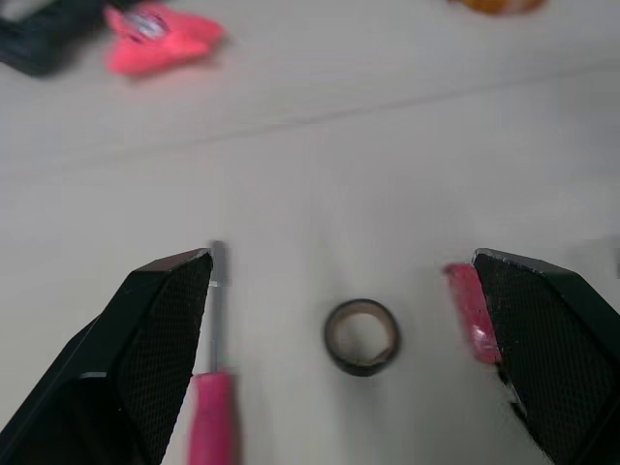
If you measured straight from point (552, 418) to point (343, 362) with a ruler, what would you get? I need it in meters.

0.144 meters.

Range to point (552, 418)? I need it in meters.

0.069 meters.

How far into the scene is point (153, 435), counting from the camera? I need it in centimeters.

6.6 centimeters.

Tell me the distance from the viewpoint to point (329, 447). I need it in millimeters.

183 millimeters.

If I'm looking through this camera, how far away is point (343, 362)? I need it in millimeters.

206 millimeters.

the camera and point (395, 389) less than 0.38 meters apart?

Yes.

